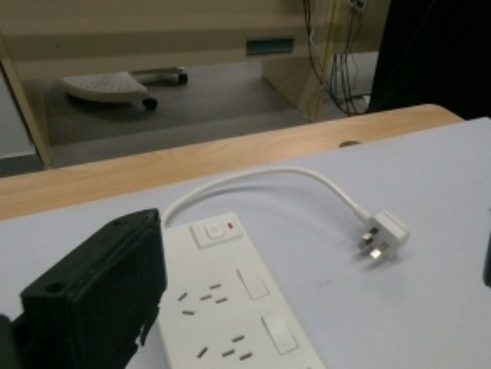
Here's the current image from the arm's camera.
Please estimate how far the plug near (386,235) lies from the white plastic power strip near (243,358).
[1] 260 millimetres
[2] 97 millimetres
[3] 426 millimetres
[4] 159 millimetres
4
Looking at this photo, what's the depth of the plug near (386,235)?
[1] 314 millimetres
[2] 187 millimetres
1
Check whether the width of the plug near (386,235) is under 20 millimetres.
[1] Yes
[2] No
2
